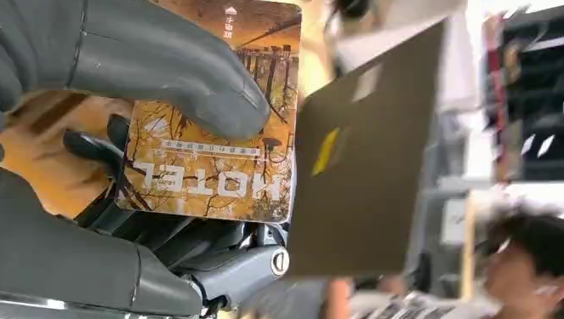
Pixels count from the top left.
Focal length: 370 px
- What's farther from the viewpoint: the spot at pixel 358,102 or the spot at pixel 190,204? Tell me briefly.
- That's the spot at pixel 358,102.
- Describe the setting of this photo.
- It looks like a cluttered indoor space with a person in the background.
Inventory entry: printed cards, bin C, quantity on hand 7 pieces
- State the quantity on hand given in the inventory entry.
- 7 pieces
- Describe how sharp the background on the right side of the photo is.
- Blurry and out of focus
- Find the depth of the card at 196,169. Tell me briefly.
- Depth: 4.6in.
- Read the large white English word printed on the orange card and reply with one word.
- HOTEL
